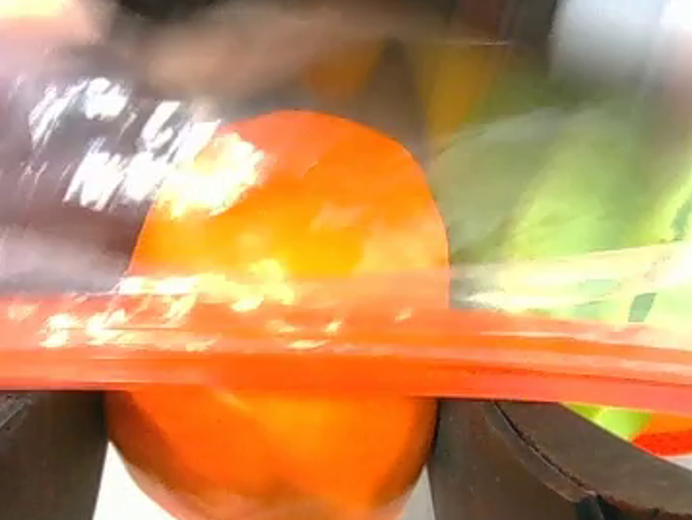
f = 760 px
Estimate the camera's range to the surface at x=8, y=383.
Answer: 9.9 cm
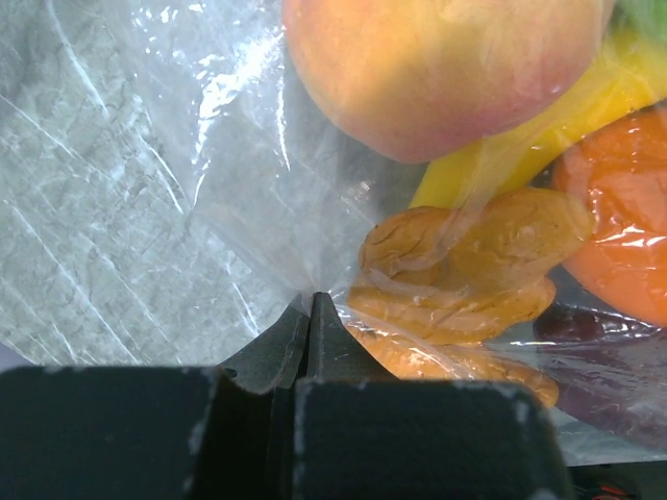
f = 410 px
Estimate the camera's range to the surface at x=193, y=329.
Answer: 26.0 cm
